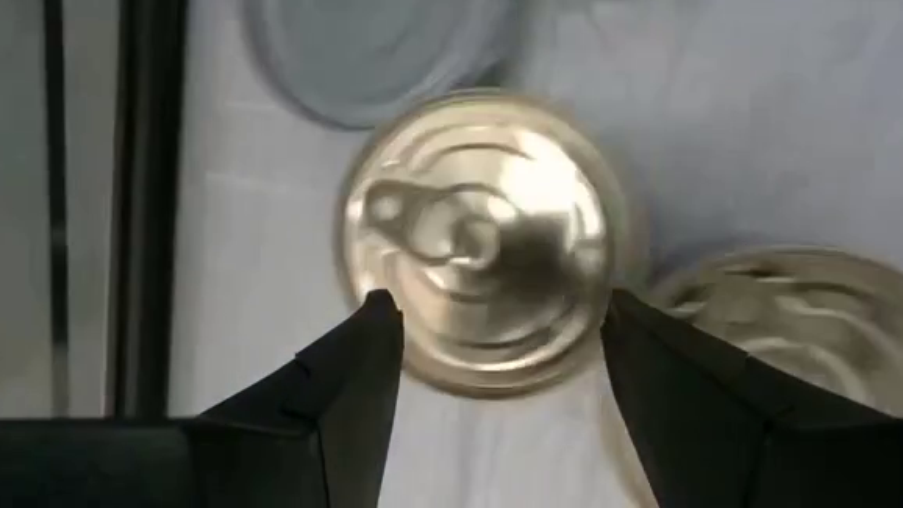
**Question:** From the camera's view, is my hand to the left of the silver-lidded can at x=372, y=24?
**Answer:** no

**Question:** Image-space vertical direction needed to move the gold-lidded can at x=481, y=243 onto the silver-lidded can at x=372, y=24: up or down?
**Answer:** up

